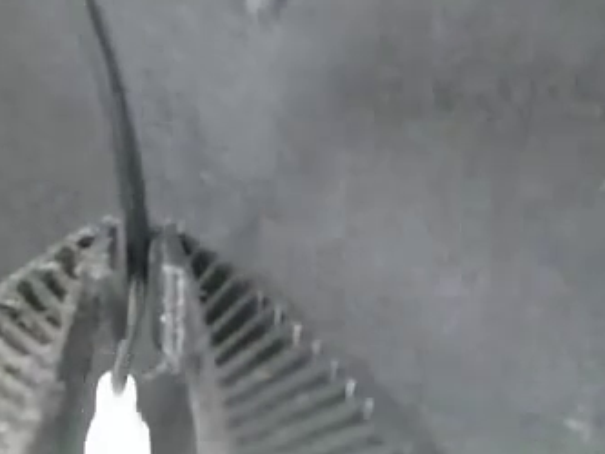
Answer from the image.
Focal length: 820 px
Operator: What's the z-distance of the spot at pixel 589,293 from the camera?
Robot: 7 inches
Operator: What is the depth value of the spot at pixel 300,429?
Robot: 4 inches
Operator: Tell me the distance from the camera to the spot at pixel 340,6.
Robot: 6 inches
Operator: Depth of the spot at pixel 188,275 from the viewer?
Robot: 5 inches
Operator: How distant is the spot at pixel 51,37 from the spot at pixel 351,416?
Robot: 4 inches
